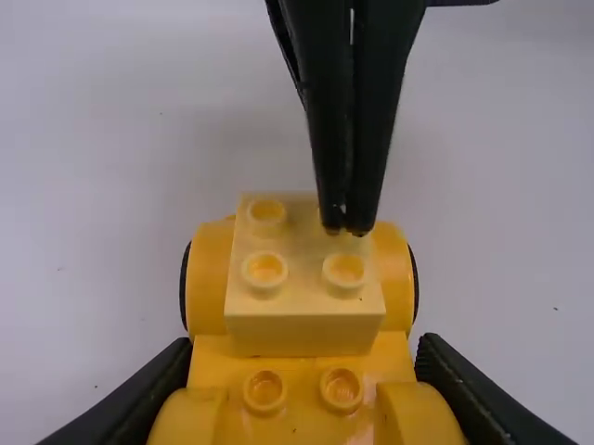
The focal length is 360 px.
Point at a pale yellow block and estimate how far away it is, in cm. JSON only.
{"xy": [303, 320], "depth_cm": 6.9}
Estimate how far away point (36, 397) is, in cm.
9.5
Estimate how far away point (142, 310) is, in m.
0.112
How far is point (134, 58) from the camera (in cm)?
21.6
